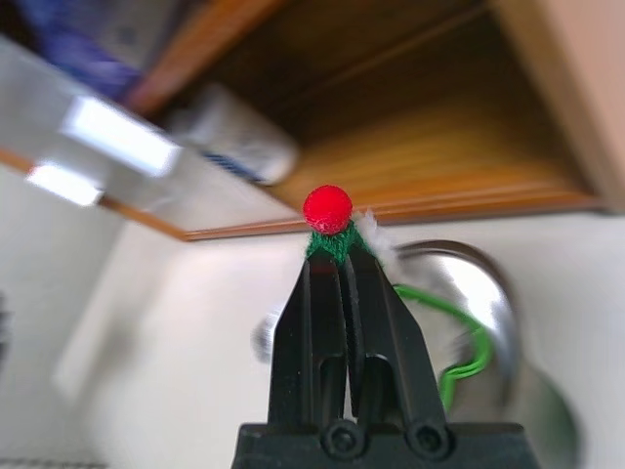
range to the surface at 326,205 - 4 inches
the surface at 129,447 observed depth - 17 inches
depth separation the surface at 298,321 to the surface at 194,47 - 4 inches
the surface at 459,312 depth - 8 inches
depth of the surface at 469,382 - 8 inches
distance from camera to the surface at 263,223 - 15 inches
